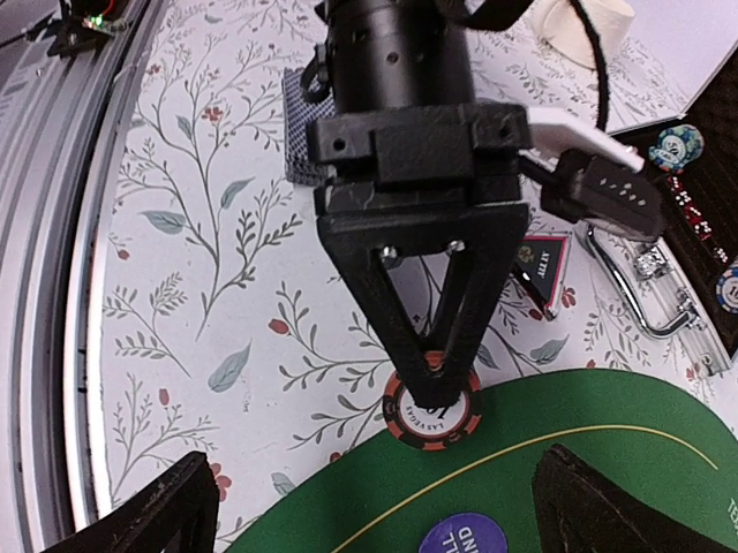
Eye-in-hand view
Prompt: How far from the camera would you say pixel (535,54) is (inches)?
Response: 14.2 in

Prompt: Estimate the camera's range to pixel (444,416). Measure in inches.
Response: 5.7 in

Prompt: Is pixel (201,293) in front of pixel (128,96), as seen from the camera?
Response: yes

